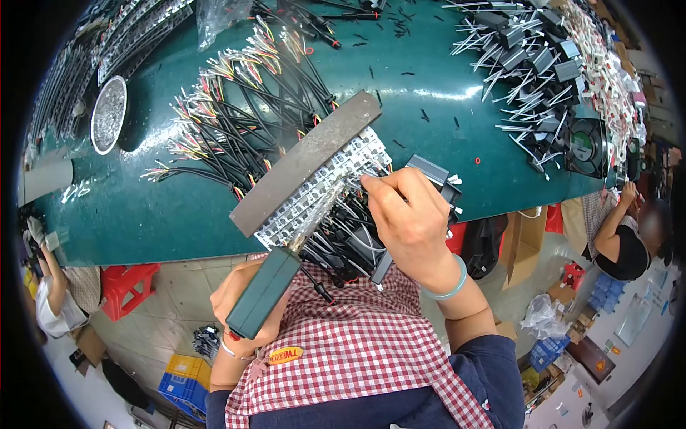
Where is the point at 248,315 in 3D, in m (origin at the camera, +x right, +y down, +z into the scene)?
(-0.077, 0.075, 0.141)

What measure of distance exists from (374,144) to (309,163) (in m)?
0.077

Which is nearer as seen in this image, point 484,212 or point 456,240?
point 484,212

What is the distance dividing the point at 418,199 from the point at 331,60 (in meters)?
0.203

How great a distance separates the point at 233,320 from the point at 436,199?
20.2 cm

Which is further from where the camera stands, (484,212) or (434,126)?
(484,212)

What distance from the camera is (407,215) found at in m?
0.184

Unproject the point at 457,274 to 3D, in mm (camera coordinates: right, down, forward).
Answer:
(138, 76, 255)

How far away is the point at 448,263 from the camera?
9.09 inches

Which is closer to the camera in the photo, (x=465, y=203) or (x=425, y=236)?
(x=425, y=236)

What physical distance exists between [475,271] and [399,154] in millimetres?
546

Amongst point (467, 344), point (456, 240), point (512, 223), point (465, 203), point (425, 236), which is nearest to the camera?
point (425, 236)

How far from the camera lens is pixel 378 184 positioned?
0.682 feet

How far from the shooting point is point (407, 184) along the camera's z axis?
7.78 inches

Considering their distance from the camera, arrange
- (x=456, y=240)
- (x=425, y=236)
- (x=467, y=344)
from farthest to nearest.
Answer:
(x=456, y=240) > (x=467, y=344) > (x=425, y=236)

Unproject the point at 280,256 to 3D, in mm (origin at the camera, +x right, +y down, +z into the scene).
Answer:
(-54, 32, 163)

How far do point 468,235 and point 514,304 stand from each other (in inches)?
59.85

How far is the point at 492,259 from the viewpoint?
22.26 inches

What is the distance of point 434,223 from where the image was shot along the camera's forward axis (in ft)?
0.596

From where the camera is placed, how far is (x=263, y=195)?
0.714 ft

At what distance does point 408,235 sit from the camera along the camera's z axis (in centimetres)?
18.2

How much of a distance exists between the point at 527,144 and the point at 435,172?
0.771 feet

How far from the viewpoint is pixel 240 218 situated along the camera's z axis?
221mm
